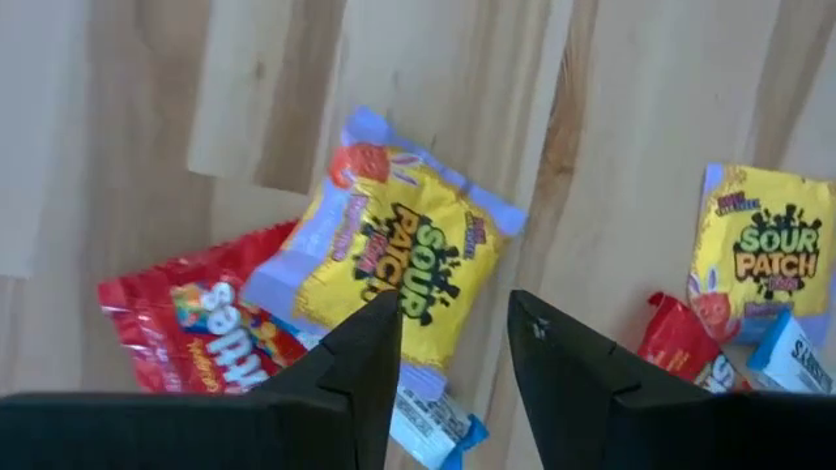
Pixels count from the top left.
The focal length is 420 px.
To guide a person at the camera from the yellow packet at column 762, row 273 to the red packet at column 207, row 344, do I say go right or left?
left
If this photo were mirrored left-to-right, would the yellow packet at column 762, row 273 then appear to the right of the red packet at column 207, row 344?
no
